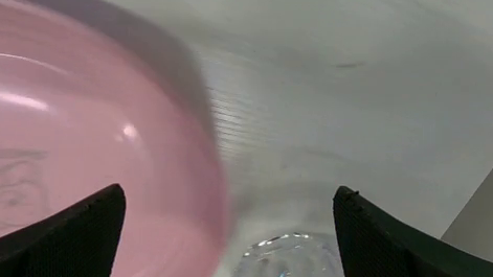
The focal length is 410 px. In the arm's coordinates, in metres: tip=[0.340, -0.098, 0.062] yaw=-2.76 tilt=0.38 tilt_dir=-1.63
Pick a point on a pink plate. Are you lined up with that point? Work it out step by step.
Pink plate: at (28, 112)
Where the gripper would land: (215, 131)
Gap right in the image ≈ -0.078 m
Gap up in the image ≈ 0.016 m
Image right, in the arm's axes = (cos(yaw), sin(yaw)) = (cos(-2.76), sin(-2.76)) = (-0.928, -0.372)
Image up, in the arm's axes = (-sin(yaw), cos(yaw)) = (0.372, -0.928)
Move = gap right × image right + gap up × image up = -0.078 × (-0.928, -0.372) + 0.016 × (0.372, -0.928) = (0.078, 0.014) m
Goal = tip + move = (0.340, -0.098) + (0.078, 0.014) = (0.418, -0.084) m
Length of the move = √(0.078² + 0.014²) = 0.079 m
Lined up (within 0.02 m)? 0.079 ≥ 0.02, so no
